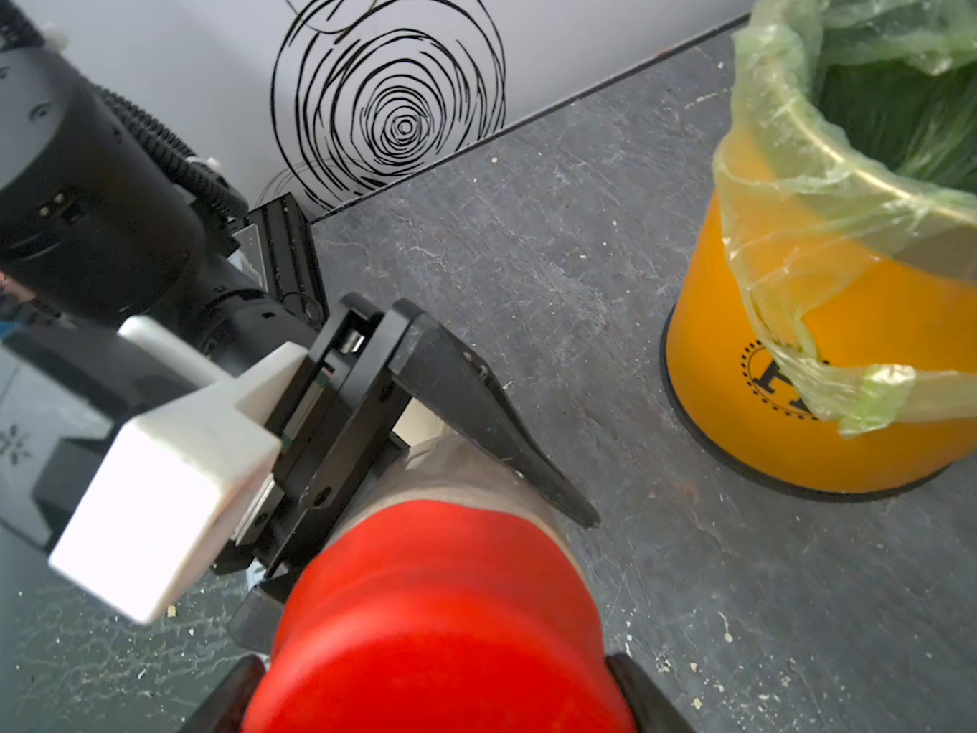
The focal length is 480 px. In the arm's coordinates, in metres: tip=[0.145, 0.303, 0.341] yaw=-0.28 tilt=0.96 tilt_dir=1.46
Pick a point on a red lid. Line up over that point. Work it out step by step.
Red lid: pixel (441, 716)
Spot straight below the gripper: (437, 678)
Error right in the image ≈ 0.006 m
Error up in the image ≈ -0.004 m
Image right, in the arm's axes = (cos(yaw), sin(yaw)) = (cos(-0.28), sin(-0.28)) = (0.961, -0.276)
Image up, in the arm's axes = (-sin(yaw), cos(yaw)) = (0.276, 0.961)
Move = error right × image right + error up × image up = 0.006 × (0.961, -0.276) + (-0.004) × (0.276, 0.961) = (0.005, -0.005) m
Goal = tip + move = (0.145, 0.303) + (0.005, -0.005) = (0.150, 0.298) m
Distance to move = √(0.005² + (-0.005)²) = 0.007 m
Already lined up (within 0.02 m)? 0.007 < 0.02, so yes
